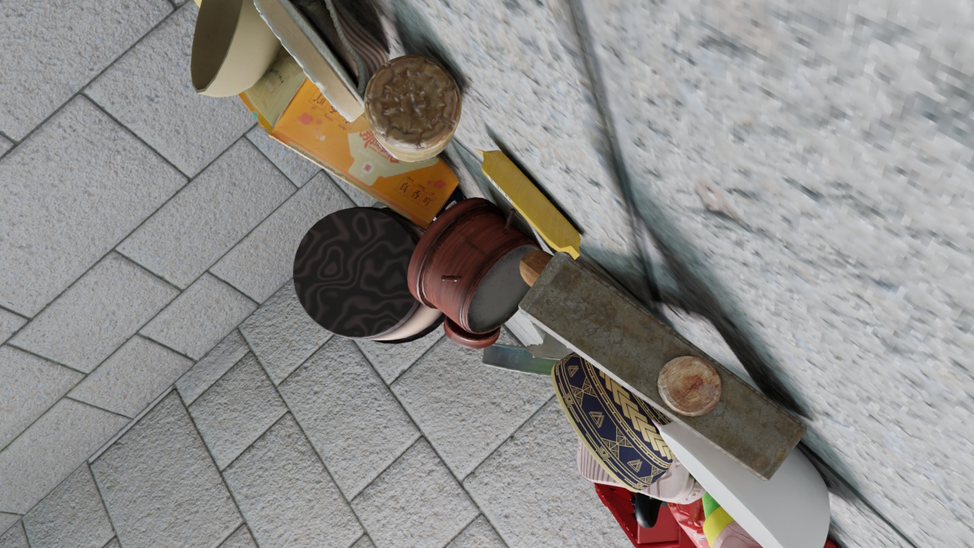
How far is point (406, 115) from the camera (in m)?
0.466
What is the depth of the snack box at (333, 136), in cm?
70.5
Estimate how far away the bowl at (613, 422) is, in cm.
52.3
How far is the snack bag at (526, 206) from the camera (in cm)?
47.0
